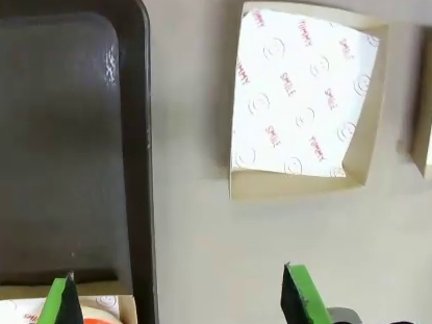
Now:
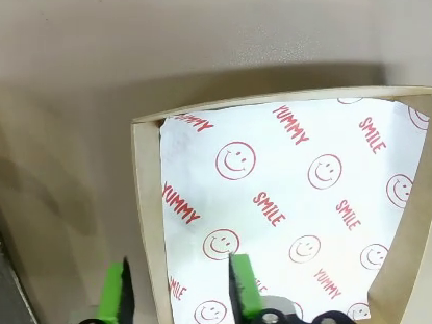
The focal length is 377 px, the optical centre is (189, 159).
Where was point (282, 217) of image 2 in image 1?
[294, 91]
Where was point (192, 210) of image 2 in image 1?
[246, 76]
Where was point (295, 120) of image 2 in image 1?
[306, 31]
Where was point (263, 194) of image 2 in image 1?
[286, 74]
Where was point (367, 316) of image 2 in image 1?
[344, 175]
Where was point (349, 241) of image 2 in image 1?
[330, 117]
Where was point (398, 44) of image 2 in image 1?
[362, 3]
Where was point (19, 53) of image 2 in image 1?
out of view
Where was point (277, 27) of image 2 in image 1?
out of view
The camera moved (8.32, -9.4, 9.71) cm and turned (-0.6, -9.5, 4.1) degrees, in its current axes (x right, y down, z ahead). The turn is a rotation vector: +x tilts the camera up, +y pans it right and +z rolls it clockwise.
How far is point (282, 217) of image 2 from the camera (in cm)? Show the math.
Match in image 1: (294, 91)
Lens distortion: too large to triangulate
Depth by eye ≈ 17.9 cm
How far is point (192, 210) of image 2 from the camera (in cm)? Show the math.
Match in image 1: (246, 76)
Lens distortion: small
Without the rotation = (246, 76) rotated by (0.6, 9.5, -4.1) degrees = (306, 62)
Disparity in y = 62 - 210 = -148 px
Pixels from centre = 62 - 159 = -97 px
Depth = (focal length * move down - pixels from centre * move ahead) / disparity = (377 * (-9.4) - (-97) * 9.71) / (-148) = (-3543.8 - (-941.87)) / (-148) = -2601.93 / (-148) = 17.6 cm
